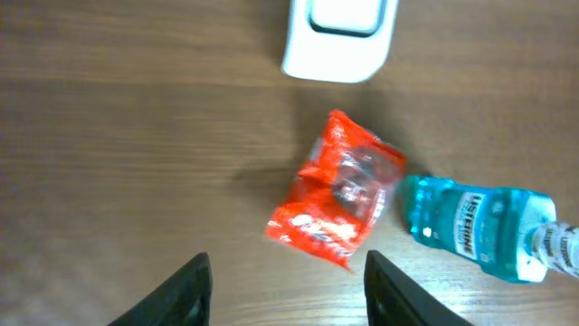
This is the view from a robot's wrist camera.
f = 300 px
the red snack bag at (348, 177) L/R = right
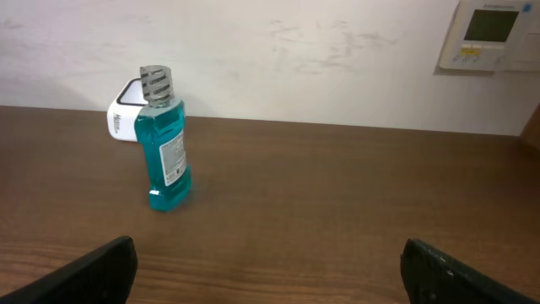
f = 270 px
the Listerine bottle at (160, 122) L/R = left
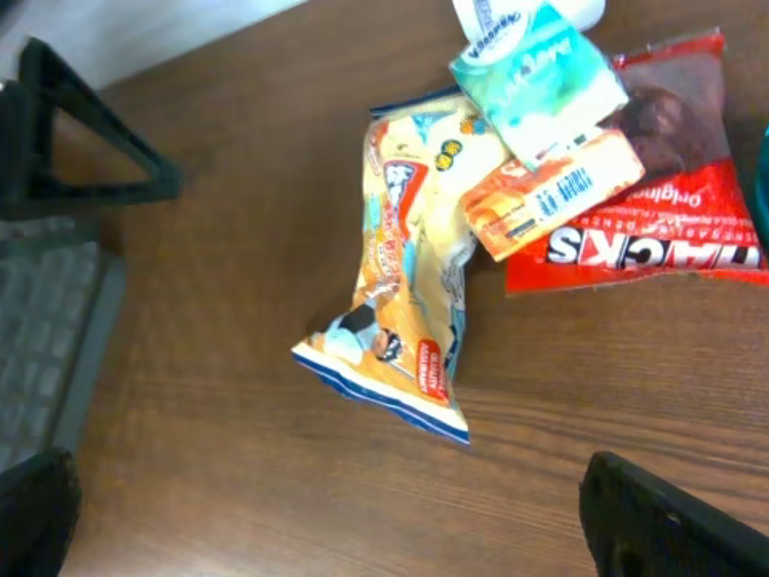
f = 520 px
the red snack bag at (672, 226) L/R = right
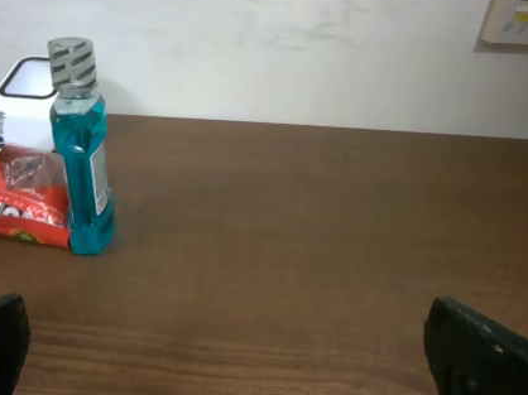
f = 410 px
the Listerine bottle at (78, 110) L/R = left
